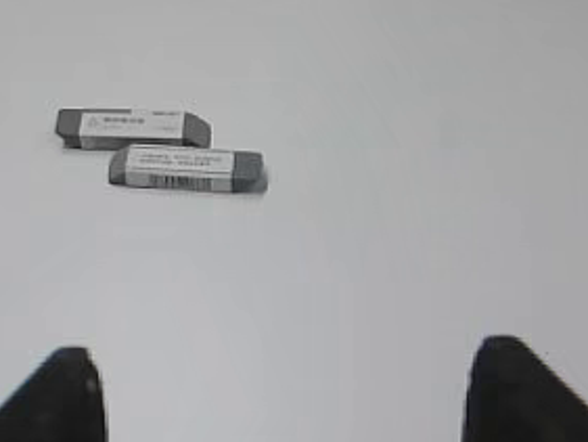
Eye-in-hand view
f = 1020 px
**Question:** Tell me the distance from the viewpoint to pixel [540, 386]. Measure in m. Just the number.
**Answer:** 0.105

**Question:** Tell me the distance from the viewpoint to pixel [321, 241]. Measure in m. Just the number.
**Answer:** 0.406

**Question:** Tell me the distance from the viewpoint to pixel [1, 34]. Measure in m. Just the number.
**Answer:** 0.473

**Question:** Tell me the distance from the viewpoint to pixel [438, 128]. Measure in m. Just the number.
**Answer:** 0.441

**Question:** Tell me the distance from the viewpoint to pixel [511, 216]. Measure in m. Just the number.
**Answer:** 0.414

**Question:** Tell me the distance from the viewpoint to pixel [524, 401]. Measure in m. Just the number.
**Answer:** 0.101

